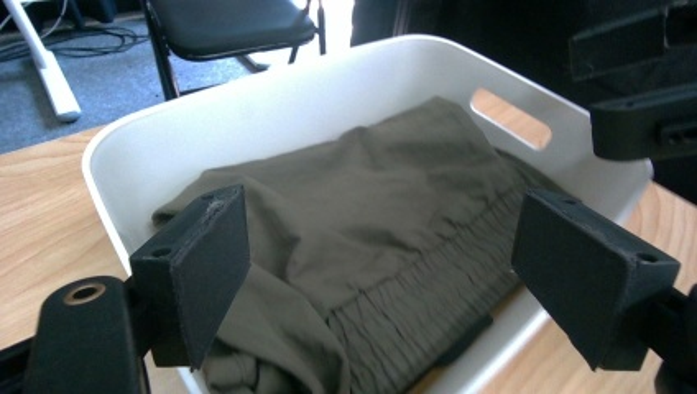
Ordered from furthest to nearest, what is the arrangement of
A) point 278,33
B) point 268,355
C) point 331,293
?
point 278,33, point 331,293, point 268,355

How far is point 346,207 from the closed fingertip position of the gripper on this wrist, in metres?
0.146

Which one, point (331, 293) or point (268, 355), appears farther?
point (331, 293)

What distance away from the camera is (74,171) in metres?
0.283

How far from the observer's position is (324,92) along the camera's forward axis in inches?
10.68

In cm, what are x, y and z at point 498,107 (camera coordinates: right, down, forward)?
(17.3, -10.4, 41.0)

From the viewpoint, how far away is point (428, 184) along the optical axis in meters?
0.274

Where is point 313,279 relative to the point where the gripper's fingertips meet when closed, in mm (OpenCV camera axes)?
(-28, 36, 75)

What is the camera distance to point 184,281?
0.216 feet

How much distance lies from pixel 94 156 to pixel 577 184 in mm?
294

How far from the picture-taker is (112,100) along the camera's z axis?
133.2cm

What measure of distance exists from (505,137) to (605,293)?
24.5 centimetres

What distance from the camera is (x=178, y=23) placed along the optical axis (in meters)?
0.836

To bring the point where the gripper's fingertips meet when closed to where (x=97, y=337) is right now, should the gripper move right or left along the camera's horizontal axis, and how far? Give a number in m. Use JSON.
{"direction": "left", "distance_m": 0.046}

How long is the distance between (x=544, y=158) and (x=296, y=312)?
0.217m

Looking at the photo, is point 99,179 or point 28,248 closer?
point 99,179

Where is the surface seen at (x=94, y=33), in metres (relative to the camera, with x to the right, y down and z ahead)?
(-1.177, -0.759, 1.638)

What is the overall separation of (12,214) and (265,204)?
0.194 meters

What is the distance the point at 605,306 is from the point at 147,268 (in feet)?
0.281

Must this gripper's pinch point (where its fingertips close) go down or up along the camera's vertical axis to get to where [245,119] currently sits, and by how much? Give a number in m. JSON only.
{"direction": "up", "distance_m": 0.060}

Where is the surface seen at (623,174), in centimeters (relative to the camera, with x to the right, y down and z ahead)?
(16.6, -1.4, 21.4)

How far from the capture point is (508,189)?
25.5 centimetres

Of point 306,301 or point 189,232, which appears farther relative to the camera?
point 306,301

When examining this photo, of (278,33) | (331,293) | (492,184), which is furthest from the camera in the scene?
(278,33)

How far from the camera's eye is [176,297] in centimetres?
6.4

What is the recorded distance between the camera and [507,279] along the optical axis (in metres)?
0.218

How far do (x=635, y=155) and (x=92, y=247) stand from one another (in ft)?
0.994
